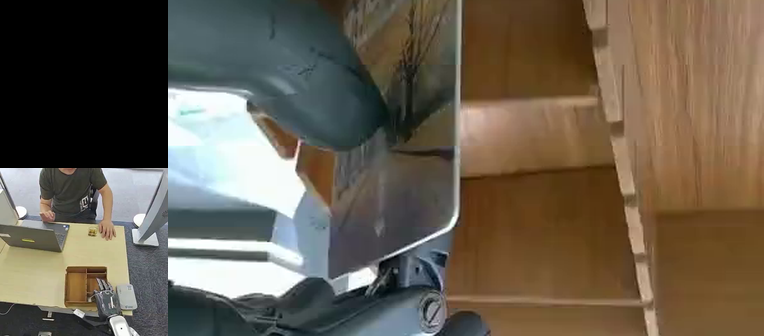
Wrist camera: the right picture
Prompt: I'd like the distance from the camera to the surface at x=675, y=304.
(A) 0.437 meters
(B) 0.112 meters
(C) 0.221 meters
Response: (C) 0.221 meters

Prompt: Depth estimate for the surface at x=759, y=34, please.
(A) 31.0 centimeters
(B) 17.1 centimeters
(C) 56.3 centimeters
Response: (B) 17.1 centimeters

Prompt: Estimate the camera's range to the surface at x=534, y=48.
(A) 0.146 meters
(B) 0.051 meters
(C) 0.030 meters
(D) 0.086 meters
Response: (A) 0.146 meters

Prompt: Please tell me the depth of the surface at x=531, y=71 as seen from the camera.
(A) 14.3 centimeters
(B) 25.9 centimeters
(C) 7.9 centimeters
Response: (A) 14.3 centimeters

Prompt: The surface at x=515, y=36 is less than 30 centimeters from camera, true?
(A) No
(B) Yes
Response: (B) Yes

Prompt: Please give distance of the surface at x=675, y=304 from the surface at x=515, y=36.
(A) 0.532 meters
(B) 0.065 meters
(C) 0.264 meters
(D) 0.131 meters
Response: (D) 0.131 meters

